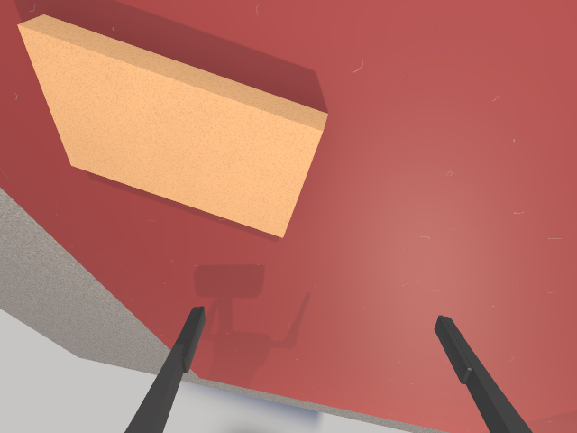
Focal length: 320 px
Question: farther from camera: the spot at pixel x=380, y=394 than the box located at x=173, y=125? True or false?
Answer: True

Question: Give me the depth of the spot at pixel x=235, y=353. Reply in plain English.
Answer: 22.9 inches or so.

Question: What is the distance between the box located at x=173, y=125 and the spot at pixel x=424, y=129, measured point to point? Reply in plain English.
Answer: Best guess: 6.2 inches.

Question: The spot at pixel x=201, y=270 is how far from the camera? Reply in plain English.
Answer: Roughly 15.2 inches from the viewpoint.

